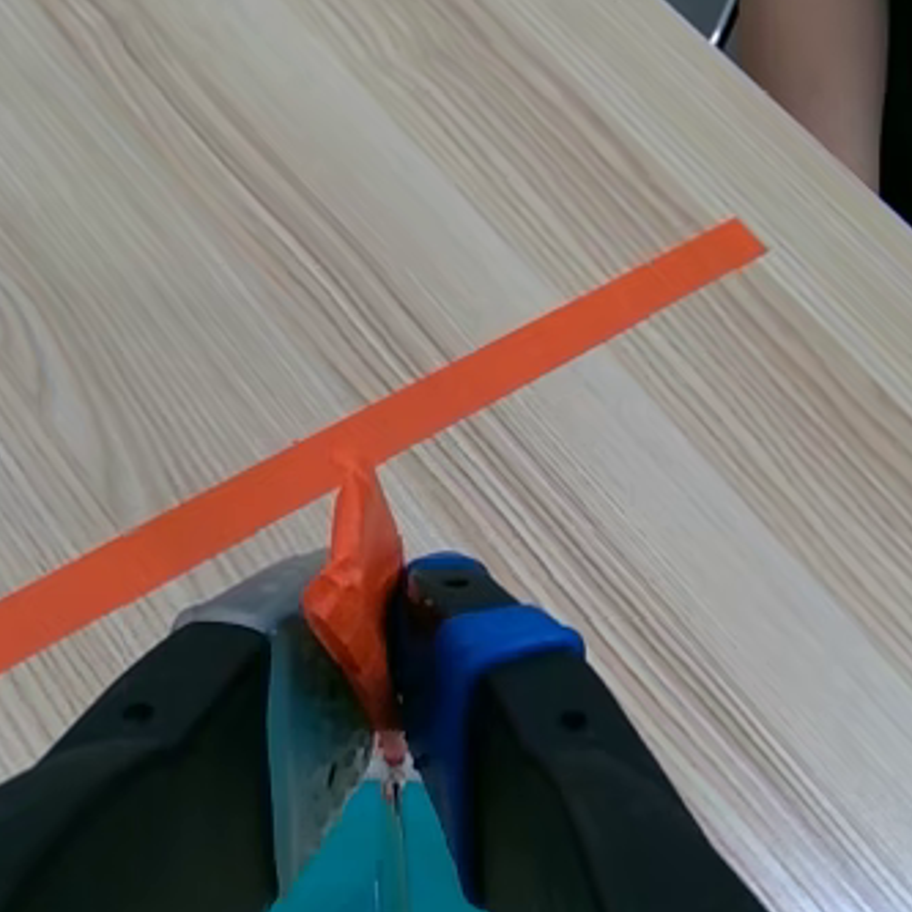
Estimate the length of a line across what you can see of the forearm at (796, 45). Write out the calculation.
Physical size ≈ 8.1 cm
Opposite edges: (734, 39), (887, 55)
Size in pixels = √((887 - 734)² + (55 - 39)²) = 154 px
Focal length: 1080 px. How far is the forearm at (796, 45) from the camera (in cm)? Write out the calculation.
Distance from the camera = focal length × physical size / size in pixels = 1080 × 8.1 / 154 = 56.8 cm
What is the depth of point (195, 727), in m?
0.09
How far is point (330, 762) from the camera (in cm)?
12.3
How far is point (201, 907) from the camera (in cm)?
9.3
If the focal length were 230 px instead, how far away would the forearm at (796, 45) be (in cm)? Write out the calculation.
Distance from the camera = focal length × physical size / size in pixels = 230 × 8.1 / 154 = 12.1 cm
